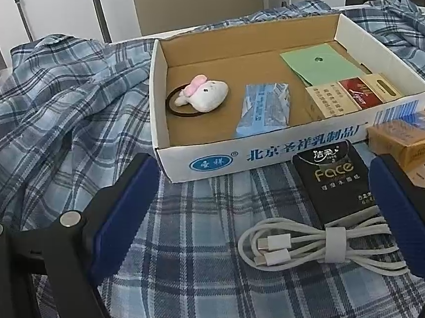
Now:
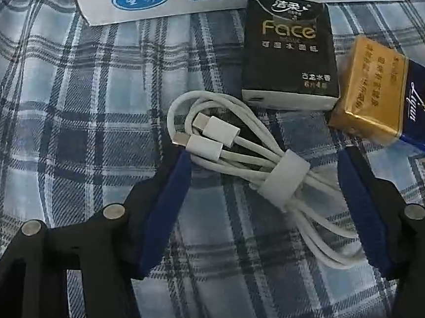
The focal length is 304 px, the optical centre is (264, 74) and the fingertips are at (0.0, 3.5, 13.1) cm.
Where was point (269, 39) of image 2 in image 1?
[324, 183]
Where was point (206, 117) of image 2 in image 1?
[265, 239]
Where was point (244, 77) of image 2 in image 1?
[299, 212]
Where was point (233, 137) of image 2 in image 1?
[289, 240]
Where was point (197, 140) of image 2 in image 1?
[268, 256]
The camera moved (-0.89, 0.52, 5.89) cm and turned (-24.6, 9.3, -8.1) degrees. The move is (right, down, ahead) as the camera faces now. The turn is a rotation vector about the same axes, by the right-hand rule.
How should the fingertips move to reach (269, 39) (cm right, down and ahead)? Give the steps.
Same point in image 1: (324, 183)
Lens distortion: too large to triangulate
Estimated depth ≈ 15.4 cm
Right of the camera = (x − centre x) × depth / focal length = (269 − 264) × 15.4 / 304 = 0.3 cm
Down from the camera = (y − centre y) × depth / focal length = (39 − 74) × 15.4 / 304 = -1.8 cm
From the fingertips = (right, down, depth) − fingertips = (0.3, -1.8, 15.4) − (0.0, 3.5, 13.1) = (0.3, -5.3, 2.3) cm
Between the fingers? no
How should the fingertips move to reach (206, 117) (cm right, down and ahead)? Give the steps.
Same point in image 1: (265, 239)
Lens distortion: too large to triangulate
Estimated depth ≈ 13.5 cm
Right of the camera = (x − centre x) × depth / focal length = (206 − 264) × 13.5 / 304 = -2.6 cm
Down from the camera = (y − centre y) × depth / focal length = (117 − 74) × 13.5 / 304 = 1.9 cm
From the fingertips = (right, down, depth) − fingertips = (-2.6, 1.9, 13.5) − (0.0, 3.5, 13.1) = (-2.6, -1.6, 0.4) cm
Between the fingers? maybe
